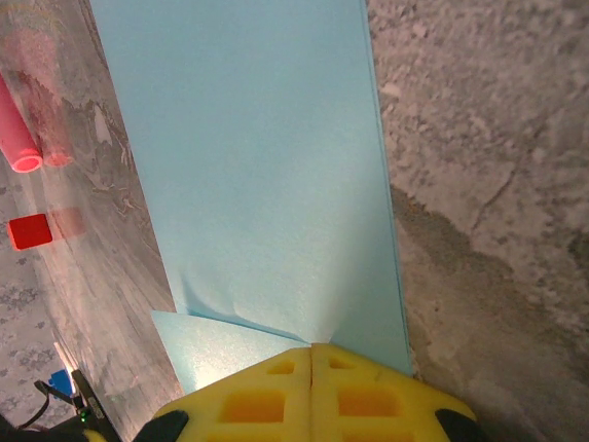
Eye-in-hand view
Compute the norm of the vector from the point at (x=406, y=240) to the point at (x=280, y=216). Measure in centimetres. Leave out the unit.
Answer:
4
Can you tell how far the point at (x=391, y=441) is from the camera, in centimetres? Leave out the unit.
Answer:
6
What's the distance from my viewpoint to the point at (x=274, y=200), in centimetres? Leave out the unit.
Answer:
9
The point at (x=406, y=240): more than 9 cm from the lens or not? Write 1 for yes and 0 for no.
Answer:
0
